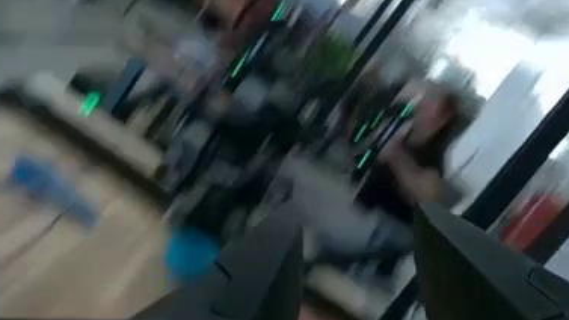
<question>What's the depth of pixel <118, 210> in this frame, in cm? Round it. Leave out the unit.</question>
<answer>73</answer>
<question>Depth estimate for pixel <334, 168>, please. In cm, please. Round it. Leave out the unit.</question>
<answer>241</answer>
<question>Check whether the distance from the camera to pixel <156, 89> exceeds 120 cm. True or false?</question>
<answer>true</answer>
<question>Please determine how far apart pixel <36, 0> and pixel <118, 210> are. In cm, please. Round it. Leave out the unit.</question>
<answer>389</answer>
<question>Give me the depth of pixel <2, 44>. In cm, please. Round it. Leave out the unit.</question>
<answer>289</answer>
<question>Please compare pixel <221, 269> and pixel <121, 106> and say which is nearer to the camera.</question>
<answer>pixel <221, 269></answer>
<question>Report the point-to-point distance between pixel <2, 44> and pixel <156, 89>. In cm, please. Round it. Leave out the unit.</question>
<answer>153</answer>
